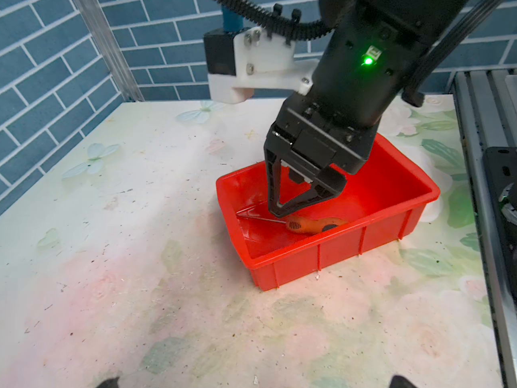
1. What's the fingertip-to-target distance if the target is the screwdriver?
9.1 in
